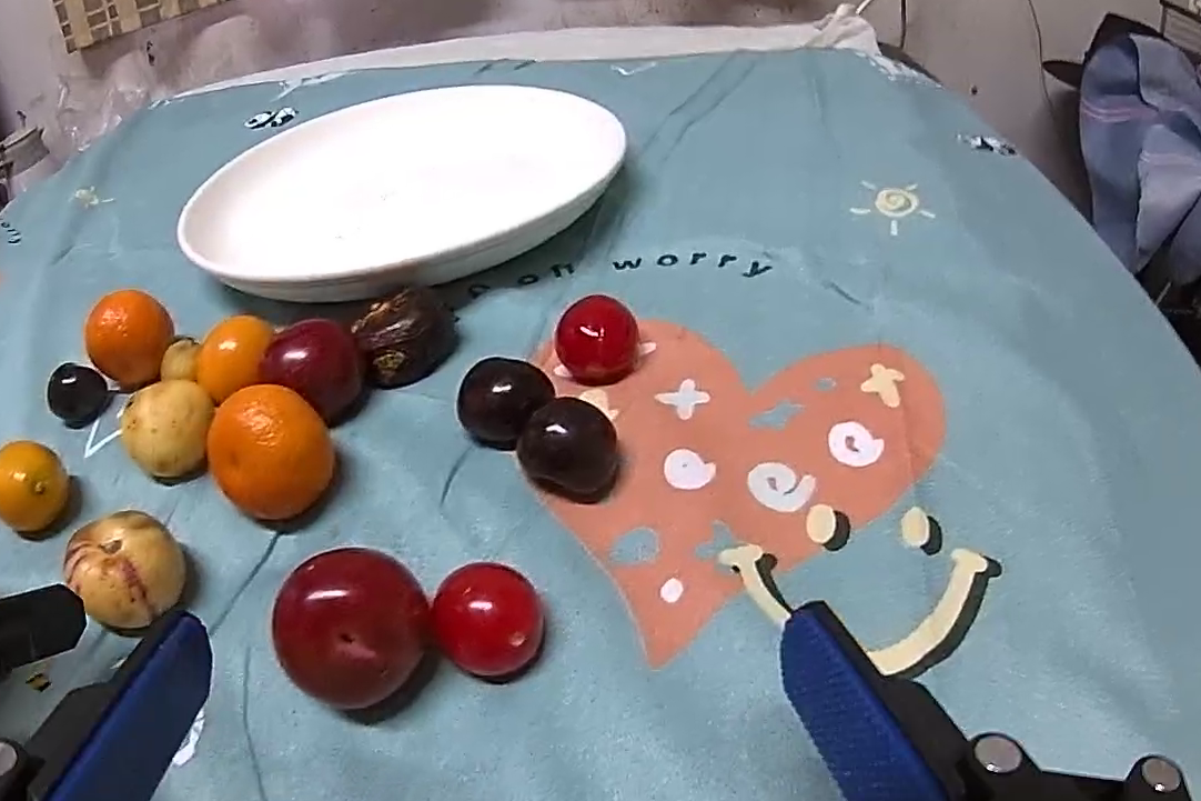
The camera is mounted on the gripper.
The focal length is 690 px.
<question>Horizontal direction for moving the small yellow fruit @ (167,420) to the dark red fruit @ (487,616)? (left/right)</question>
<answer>Right</answer>
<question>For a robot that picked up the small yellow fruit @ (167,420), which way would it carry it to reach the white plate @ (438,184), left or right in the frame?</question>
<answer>Right</answer>
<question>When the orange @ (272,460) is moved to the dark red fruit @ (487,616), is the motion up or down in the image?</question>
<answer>Down</answer>
